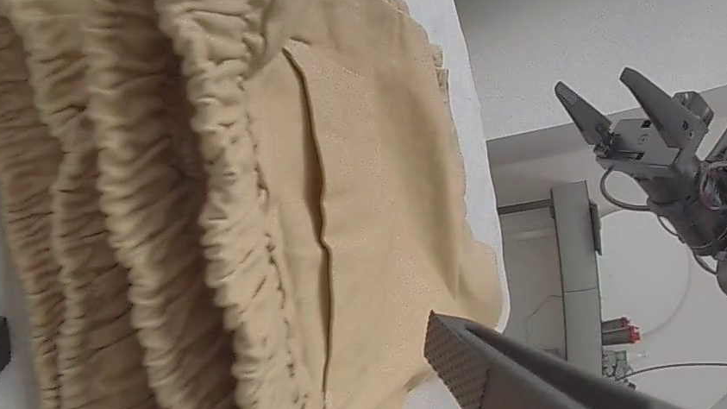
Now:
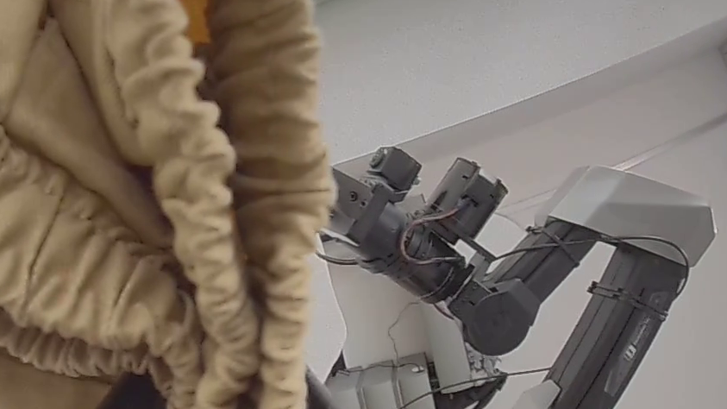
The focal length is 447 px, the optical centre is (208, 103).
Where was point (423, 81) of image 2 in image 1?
[583, 57]
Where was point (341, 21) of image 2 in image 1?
out of view
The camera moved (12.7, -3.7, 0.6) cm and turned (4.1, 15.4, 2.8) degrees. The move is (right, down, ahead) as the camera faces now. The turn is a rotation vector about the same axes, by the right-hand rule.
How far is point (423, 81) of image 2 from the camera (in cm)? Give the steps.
Same point in image 1: (583, 57)
Lens distortion: too large to triangulate
Estimated depth ~ 185.1 cm
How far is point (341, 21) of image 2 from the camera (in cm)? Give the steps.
Same point in image 1: out of view, so can't triangulate
Estimated depth ~ 200.8 cm
